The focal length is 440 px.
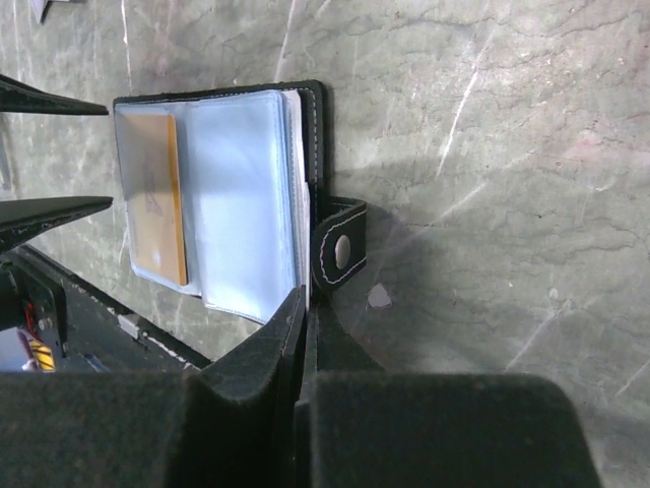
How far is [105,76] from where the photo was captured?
0.261 m

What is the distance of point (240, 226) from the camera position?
0.614ft

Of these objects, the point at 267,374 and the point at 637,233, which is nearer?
the point at 267,374

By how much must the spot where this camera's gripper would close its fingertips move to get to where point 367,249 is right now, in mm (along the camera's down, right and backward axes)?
(-16, 20, -10)

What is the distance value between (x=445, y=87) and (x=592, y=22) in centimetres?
3.9

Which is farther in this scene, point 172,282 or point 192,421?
point 172,282

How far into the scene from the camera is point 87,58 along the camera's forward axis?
0.271 m

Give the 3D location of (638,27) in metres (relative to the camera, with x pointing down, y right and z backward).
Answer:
(-0.048, 0.070, -0.097)

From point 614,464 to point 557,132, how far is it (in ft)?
0.299

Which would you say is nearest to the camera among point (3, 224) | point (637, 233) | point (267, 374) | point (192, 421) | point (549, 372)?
point (192, 421)

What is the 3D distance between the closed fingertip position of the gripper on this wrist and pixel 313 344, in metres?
0.055

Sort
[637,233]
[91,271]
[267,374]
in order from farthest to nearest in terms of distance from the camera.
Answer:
[91,271] → [637,233] → [267,374]

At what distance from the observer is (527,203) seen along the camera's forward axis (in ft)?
0.394

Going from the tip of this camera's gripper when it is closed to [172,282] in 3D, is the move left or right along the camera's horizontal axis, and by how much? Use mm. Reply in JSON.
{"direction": "left", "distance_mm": 77}

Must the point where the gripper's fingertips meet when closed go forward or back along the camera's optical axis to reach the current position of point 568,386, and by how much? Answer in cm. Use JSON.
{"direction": "back", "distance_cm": 2.6}

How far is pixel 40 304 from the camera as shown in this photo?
40.8 cm

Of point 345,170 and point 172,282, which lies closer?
point 345,170

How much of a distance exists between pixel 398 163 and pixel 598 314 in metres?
0.072

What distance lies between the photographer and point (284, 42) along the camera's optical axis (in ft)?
0.540

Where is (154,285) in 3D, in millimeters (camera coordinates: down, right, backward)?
(26, -106, -275)

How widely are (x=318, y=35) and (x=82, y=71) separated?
200 mm

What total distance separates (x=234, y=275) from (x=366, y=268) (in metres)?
0.066

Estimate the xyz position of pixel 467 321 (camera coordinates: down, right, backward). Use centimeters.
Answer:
(2.5, 4.5, -13.9)

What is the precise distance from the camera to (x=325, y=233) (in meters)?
0.131

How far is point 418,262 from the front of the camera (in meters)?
0.147

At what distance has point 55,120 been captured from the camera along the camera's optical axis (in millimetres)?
325

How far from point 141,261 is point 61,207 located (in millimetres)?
51
